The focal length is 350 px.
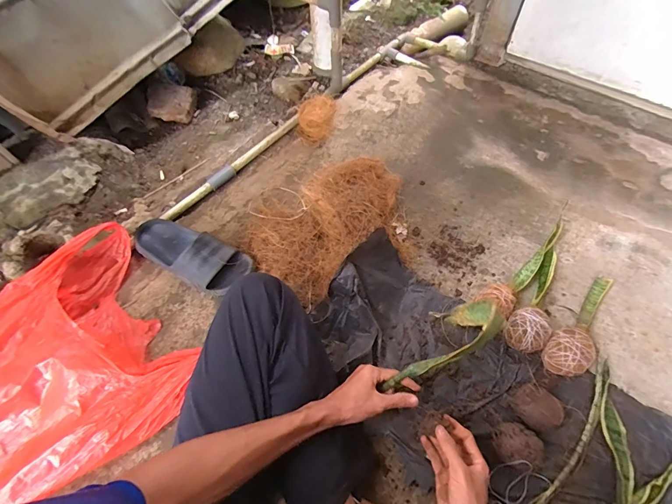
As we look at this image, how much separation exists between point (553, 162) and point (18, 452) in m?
1.255

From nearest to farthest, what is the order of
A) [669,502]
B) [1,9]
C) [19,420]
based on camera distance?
[669,502]
[19,420]
[1,9]

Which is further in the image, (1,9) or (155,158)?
(155,158)

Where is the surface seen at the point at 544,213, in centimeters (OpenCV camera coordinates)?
(48.4, -9.0, 80.9)

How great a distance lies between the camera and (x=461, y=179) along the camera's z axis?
873mm

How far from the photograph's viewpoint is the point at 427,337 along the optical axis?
65.9cm

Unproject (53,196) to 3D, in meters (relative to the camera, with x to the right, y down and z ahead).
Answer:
(-0.613, -0.120, 0.756)

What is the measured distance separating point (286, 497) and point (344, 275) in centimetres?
34.5

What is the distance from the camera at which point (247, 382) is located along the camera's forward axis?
18.70 inches

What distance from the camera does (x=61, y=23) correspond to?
700mm

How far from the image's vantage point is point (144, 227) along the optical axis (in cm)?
75.5

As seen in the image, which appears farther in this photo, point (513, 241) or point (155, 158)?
point (155, 158)

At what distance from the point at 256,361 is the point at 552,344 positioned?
0.495m

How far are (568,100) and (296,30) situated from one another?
36.30 inches

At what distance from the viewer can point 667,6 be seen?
819mm

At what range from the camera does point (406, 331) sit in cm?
67.3

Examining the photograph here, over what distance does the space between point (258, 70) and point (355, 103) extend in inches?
14.68

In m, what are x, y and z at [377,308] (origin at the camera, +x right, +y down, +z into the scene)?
(0.080, 0.108, 0.670)

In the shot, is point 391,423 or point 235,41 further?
point 235,41

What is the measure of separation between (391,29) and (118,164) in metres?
1.025

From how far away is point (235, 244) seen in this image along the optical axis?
2.579 ft

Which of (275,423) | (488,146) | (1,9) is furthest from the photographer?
(488,146)

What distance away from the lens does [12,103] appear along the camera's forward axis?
736 mm
